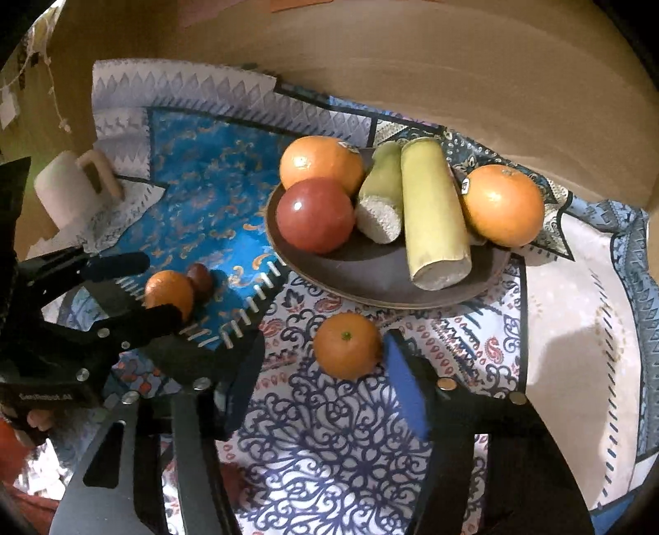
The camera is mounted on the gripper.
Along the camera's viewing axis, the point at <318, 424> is 10.8 cm out.
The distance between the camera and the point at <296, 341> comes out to 14.4 cm.
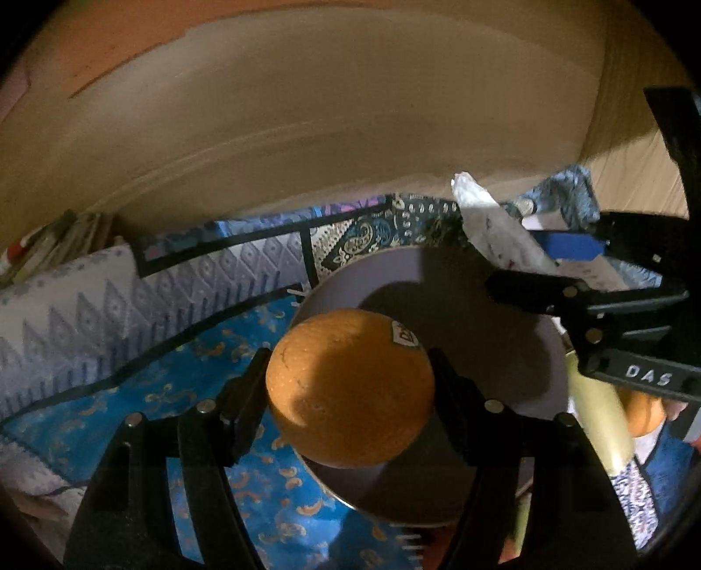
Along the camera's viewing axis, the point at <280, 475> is 12.5 cm out.
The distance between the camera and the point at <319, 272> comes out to 20.8 cm.
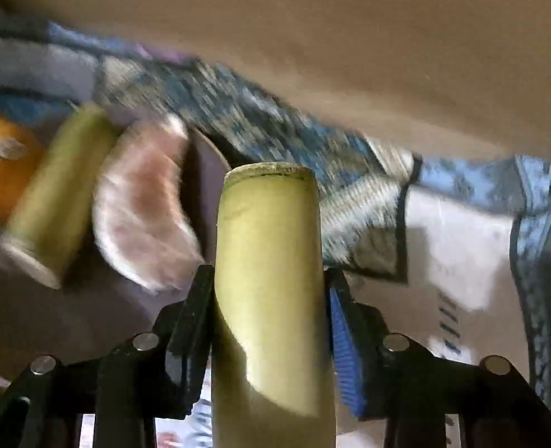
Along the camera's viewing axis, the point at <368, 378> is 7.0 cm out.
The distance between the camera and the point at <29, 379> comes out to 5.8 cm.
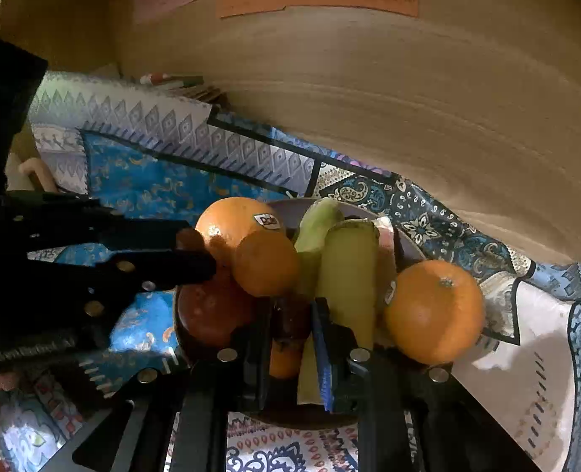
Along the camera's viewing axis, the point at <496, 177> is 17.4 cm out.
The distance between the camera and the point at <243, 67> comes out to 23.8 cm.
